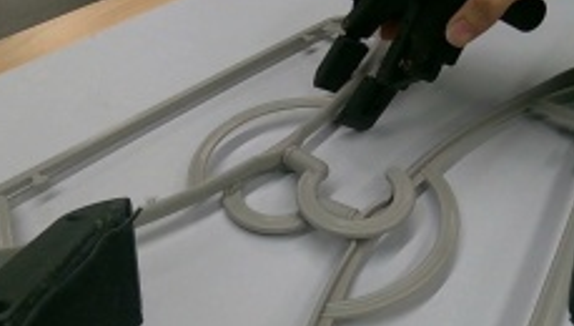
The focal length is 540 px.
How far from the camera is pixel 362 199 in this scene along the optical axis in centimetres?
31.2

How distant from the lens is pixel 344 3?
0.500 meters

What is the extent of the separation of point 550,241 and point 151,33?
0.343 meters

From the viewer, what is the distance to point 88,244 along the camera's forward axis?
3.24 inches

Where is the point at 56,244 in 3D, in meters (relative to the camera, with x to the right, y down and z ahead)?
(-0.035, 0.012, 0.081)

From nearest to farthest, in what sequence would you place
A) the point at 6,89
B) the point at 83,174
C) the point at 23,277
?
1. the point at 23,277
2. the point at 83,174
3. the point at 6,89

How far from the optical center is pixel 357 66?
0.377 meters

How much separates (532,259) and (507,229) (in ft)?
0.073

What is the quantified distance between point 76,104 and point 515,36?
349 millimetres

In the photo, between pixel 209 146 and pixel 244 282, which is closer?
pixel 244 282

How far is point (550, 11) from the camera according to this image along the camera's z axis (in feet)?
1.584

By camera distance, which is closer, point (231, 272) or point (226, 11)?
point (231, 272)

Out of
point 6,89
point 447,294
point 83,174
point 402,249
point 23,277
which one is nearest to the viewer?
point 23,277

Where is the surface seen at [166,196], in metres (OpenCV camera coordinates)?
(-0.070, 0.020, 0.316)

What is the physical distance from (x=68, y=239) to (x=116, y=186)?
0.819 ft

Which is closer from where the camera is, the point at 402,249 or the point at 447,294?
the point at 447,294

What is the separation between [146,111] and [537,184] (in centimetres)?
25.0

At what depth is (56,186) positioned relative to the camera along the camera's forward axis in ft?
1.066

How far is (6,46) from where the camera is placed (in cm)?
48.7

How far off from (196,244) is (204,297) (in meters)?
0.034

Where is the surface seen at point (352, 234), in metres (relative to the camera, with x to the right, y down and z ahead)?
(0.033, 0.036, 0.271)

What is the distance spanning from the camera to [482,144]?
346 mm

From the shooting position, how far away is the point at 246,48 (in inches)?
17.35
